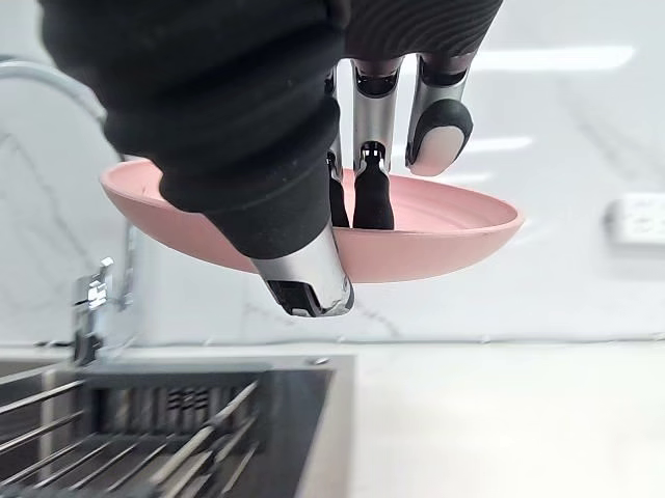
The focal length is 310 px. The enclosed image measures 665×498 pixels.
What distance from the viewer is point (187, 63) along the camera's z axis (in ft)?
0.134

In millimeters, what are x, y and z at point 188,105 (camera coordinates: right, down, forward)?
(-19, -22, 43)

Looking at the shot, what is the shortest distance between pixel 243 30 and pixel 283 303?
0.218ft

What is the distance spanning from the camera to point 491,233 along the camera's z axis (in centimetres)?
10.2

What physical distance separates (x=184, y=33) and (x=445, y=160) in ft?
0.334

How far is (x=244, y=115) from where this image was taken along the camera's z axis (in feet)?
0.150

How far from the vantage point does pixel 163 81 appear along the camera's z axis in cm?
4.2

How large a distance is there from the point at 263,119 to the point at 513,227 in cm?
9.9

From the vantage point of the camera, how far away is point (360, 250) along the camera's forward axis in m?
0.092

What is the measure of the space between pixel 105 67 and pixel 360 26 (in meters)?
0.046

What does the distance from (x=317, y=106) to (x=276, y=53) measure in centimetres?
1.1

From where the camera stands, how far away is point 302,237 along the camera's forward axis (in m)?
0.070

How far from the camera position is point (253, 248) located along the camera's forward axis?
70 mm

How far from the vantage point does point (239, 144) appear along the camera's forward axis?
48 mm

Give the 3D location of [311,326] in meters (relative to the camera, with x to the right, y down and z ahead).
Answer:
(-0.020, 0.094, 0.457)

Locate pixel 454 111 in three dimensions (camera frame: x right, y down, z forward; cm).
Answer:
(4.4, -5.1, 10.6)

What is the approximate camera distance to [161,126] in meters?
0.045
